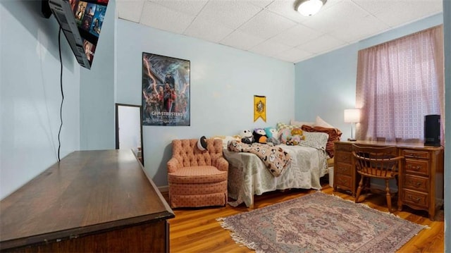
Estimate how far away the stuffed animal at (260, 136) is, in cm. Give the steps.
Opposite edges: (253, 136), (267, 136)
Actual size ≈ 26.8 cm
Size in pixels = 267 - 253 = 14 px
Focal length ≈ 190 px
Depth = focal length * actual size / size in pixels = 190 * 26.8 / 14 = 363.7 cm
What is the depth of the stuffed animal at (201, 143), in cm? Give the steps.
Opposite edges: (202, 135), (202, 151)
Actual size ≈ 22.4 cm
Size in pixels = 151 - 135 = 16 px
Depth = focal length * actual size / size in pixels = 190 * 22.4 / 16 = 266.0 cm
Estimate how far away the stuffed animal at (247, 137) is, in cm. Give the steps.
Opposite edges: (247, 129), (247, 143)
Actual size ≈ 25.4 cm
Size in pixels = 143 - 129 = 14 px
Depth = focal length * actual size / size in pixels = 190 * 25.4 / 14 = 344.7 cm
